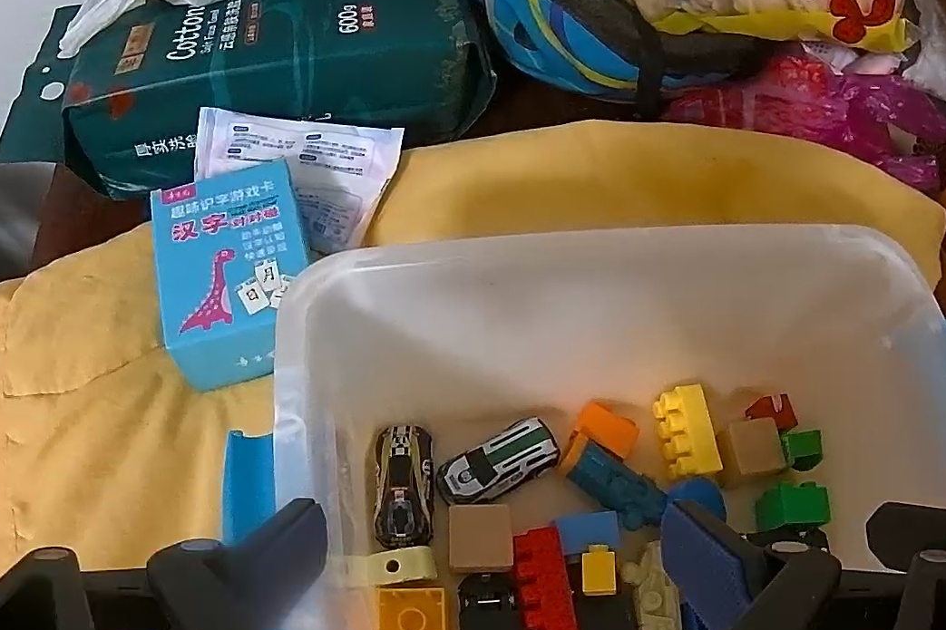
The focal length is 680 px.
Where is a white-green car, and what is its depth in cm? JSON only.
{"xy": [498, 460], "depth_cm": 33.0}
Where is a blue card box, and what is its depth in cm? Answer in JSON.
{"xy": [225, 273], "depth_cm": 31.4}
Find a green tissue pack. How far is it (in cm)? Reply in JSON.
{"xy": [275, 69], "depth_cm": 35.6}
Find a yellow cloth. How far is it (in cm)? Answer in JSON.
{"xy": [112, 422], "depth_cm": 31.6}
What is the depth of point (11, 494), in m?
0.292
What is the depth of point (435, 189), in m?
0.388
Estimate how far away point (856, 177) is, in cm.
36.2
